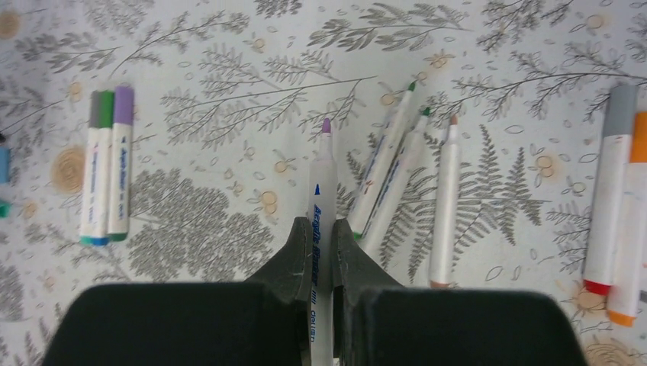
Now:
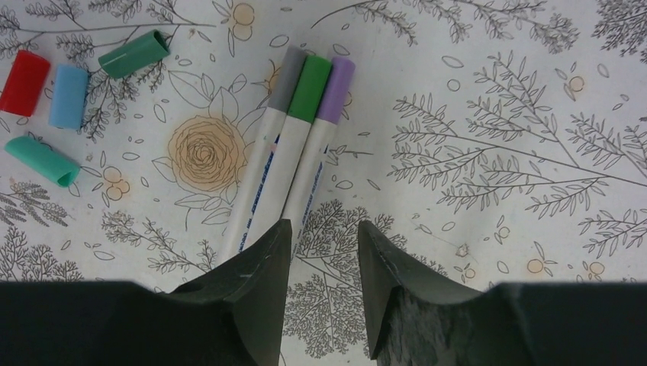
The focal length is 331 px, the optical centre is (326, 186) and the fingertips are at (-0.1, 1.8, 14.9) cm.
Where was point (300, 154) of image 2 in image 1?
[109, 148]
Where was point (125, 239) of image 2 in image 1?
[37, 240]
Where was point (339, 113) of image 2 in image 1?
[130, 118]
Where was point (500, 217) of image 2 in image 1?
[244, 142]
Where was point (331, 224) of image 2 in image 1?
[145, 186]
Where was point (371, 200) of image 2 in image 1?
[164, 162]
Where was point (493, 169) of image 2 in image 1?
[228, 114]
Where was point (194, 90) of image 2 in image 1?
[59, 138]
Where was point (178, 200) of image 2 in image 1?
[61, 204]
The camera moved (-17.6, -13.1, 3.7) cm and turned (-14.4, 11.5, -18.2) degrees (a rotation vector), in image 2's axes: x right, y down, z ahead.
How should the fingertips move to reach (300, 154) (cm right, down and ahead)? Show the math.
In image 1: (109, 148)
Lens distortion: small
Corrected for the turn = (109, 148) rotated by (14.4, -11.5, 18.2) degrees = (14, -56)
Shift in x = 14 − 300 = -286 px
Pixels from centre = 14 − 326 = -312 px
Depth = (focal length × move right − pixels from centre × move ahead) ÷ shift = (331 × (-17.6) − (-312) × 3.7) ÷ (-286) = (-5825.6 − (-1154.4)) ÷ (-286) = -4671.2 ÷ (-286) = 16.3 cm
Right of the camera = (x − centre x) × depth ÷ focal length = (300 − 326) × 16.3 ÷ 331 = -1.3 cm
Down from the camera = (y − centre y) × depth ÷ focal length = (154 − 186) × 16.3 ÷ 331 = -1.6 cm
Offset = (right, down, depth) − fingertips = (-1.3, -1.6, 16.3) − (-0.1, 1.8, 14.9) = (-1.2, -3.4, 1.4) cm
Is that point where the fingertips would close? no
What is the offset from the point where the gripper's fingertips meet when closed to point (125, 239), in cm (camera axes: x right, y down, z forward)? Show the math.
In image 1: (37, 240)
Lens distortion: small
Corrected for the turn = (37, 240) rotated by (14.4, -11.5, 18.2) degrees = (-107, 29)
Shift in x = -107 − 125 = -232 px
Pixels from centre = -107 − 326 = -433 px
Depth = (focal length × move right − pixels from centre × move ahead) ÷ shift = (331 × (-17.6) − (-433) × 3.7) ÷ (-232) = (-5825.6 − (-1602.1)) ÷ (-232) = -4223.5 ÷ (-232) = 18.2 cm
Right of the camera = (x − centre x) × depth ÷ focal length = (125 − 326) × 18.2 ÷ 331 = -11.1 cm
Down from the camera = (y − centre y) × depth ÷ focal length = (239 − 186) × 18.2 ÷ 331 = 2.9 cm
Offset = (right, down, depth) − fingertips = (-11.1, 2.9, 18.2) − (-0.1, 1.8, 14.9) = (-11.0, 1.1, 3.3) cm
Is that point where the fingertips would close? no
